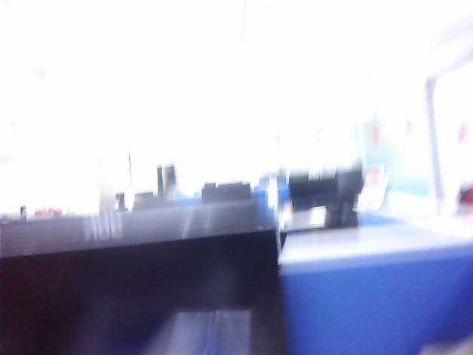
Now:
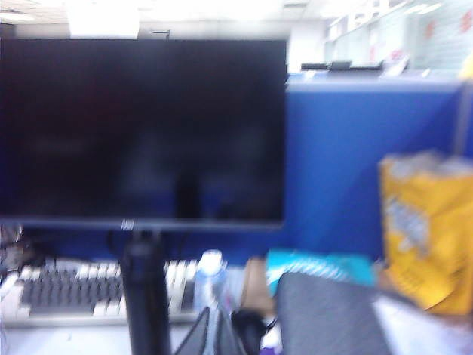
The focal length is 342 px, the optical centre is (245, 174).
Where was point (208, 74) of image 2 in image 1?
[167, 285]
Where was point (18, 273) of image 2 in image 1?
out of view
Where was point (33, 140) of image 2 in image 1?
out of view
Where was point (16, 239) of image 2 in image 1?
out of view
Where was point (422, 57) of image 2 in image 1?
[374, 161]
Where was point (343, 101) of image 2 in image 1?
[351, 276]
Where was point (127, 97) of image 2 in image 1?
[41, 336]
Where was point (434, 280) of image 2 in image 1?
out of view
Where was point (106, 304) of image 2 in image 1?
out of view
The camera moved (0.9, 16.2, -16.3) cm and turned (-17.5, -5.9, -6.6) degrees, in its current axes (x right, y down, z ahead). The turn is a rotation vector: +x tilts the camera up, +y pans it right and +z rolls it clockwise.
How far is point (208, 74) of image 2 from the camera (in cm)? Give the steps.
In image 1: (167, 285)
Lens distortion: small
With the camera's turn undone = (167, 285) rotated by (17.5, 5.9, 6.6) degrees = (201, 169)
Shift in y = 169 - 74 = 95 px
Pixels from centre = 169 - 174 = -5 px
Depth = (focal length * move down - pixels from centre * move ahead) / shift = (342 * 16.2 - (-5) * (-16.3)) / 95 = (5540.4 - 81.5) / 95 = 5458.9 / 95 = 57.5 cm
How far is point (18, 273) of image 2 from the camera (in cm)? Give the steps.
In image 1: out of view, so can't triangulate
Estimated depth ≈ 76.9 cm
